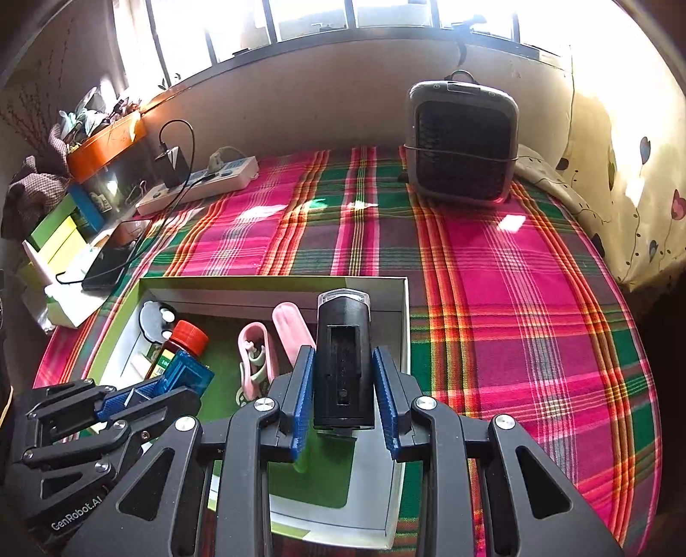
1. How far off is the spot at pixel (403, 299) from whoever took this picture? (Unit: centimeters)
Roughly 15.8 cm.
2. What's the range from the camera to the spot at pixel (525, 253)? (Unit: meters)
Roughly 0.203 m.
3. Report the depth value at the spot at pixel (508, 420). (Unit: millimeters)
Roughly 64 mm.
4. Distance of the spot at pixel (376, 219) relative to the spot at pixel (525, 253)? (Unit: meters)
Roughly 0.153 m.
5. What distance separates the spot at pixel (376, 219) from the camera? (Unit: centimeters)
Roughly 25.7 cm.
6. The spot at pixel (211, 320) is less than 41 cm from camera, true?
Yes.
